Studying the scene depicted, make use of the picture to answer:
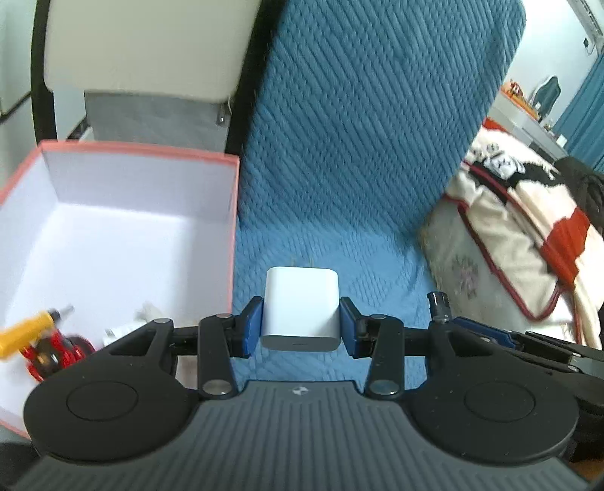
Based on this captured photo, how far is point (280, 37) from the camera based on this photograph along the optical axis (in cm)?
25.6

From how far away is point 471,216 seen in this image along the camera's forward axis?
1.384ft

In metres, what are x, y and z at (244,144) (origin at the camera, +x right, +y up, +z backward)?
(-0.075, 0.119, -0.346)

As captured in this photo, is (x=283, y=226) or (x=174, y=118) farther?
(x=174, y=118)

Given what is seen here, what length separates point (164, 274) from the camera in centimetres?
33.0

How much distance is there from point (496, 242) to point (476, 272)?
59mm

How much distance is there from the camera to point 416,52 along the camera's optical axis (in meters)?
0.29

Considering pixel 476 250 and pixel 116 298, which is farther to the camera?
pixel 476 250

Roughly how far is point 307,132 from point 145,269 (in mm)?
277

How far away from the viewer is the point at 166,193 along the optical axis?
0.36 metres

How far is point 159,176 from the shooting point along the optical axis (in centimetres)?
33.6

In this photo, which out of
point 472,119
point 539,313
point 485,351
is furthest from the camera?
point 472,119

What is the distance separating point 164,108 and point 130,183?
4.289ft

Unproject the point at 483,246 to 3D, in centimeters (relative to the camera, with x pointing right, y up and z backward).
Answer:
(29.0, -1.6, -39.1)

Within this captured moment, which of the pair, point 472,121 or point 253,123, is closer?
point 253,123

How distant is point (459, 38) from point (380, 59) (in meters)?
0.13

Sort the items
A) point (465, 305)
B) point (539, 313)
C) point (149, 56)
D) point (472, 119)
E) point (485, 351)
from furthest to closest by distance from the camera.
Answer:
point (465, 305) → point (472, 119) → point (539, 313) → point (149, 56) → point (485, 351)

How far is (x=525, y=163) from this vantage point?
0.54 metres

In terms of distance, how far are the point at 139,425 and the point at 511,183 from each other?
607 millimetres

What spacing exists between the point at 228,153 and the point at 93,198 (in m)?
0.23

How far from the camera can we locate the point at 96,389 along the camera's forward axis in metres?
0.05

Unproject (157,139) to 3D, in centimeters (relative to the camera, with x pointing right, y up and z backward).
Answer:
(-69.0, 46.5, -117.2)

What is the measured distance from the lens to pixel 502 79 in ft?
1.02
